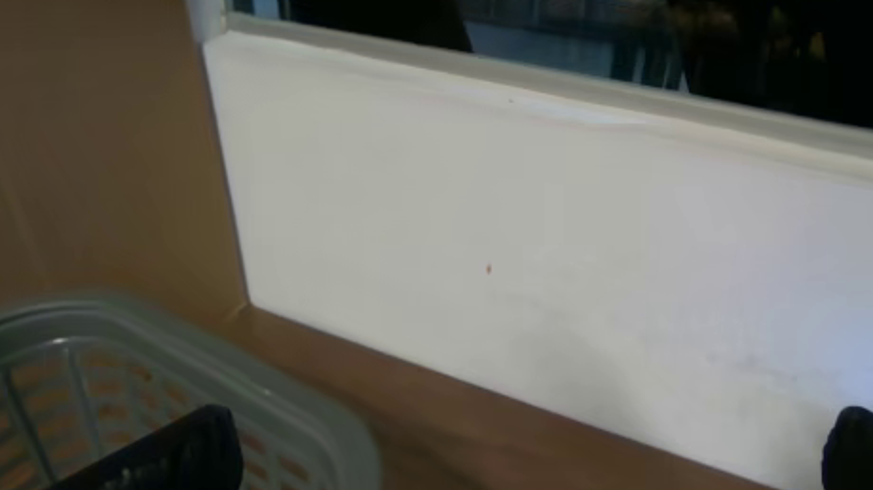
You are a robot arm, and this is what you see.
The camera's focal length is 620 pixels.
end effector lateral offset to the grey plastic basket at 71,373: Left 30.7 cm
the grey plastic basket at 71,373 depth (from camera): 40.9 cm
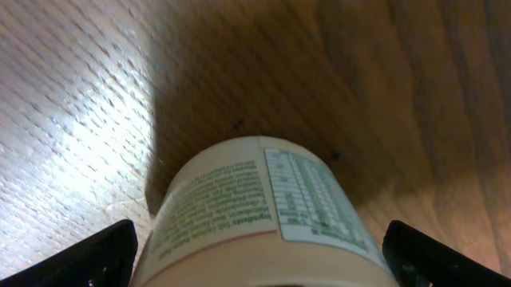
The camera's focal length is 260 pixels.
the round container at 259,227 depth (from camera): 5.9 cm
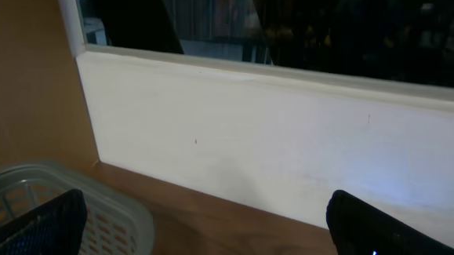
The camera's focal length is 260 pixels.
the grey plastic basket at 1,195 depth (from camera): 39.7 cm
